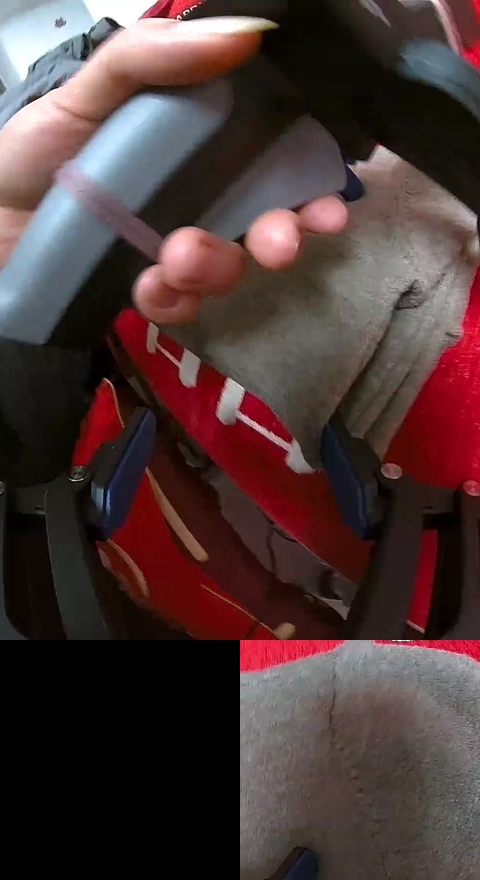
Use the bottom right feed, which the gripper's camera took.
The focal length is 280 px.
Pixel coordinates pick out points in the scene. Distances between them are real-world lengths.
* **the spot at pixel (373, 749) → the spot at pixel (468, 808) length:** 4cm
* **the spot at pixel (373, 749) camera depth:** 11cm
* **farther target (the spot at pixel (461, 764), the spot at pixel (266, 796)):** the spot at pixel (266, 796)
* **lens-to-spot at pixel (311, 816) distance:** 11cm
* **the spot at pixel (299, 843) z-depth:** 11cm
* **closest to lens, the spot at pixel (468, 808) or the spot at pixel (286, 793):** the spot at pixel (468, 808)
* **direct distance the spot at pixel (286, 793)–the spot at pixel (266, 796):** 1cm
